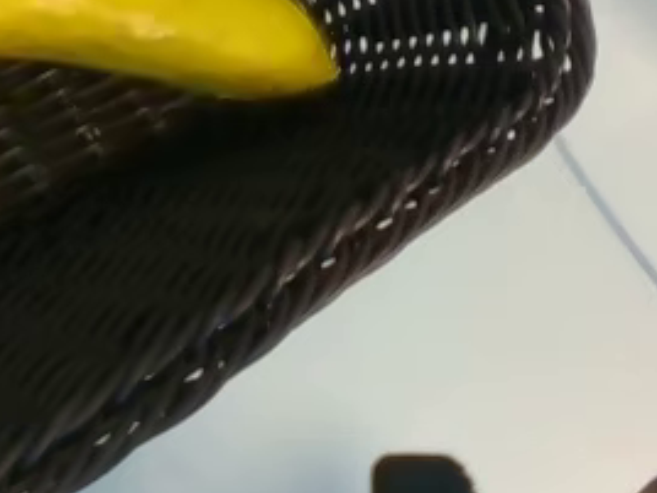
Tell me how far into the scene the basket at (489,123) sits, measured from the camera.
That's 328 mm.

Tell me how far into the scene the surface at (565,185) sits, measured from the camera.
That's 464 mm.

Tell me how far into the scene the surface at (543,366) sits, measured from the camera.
That's 448 mm.

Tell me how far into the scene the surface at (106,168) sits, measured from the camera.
That's 365 mm.

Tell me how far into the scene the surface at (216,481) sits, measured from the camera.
That's 371 mm.

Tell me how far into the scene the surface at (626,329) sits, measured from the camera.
That's 474 mm.

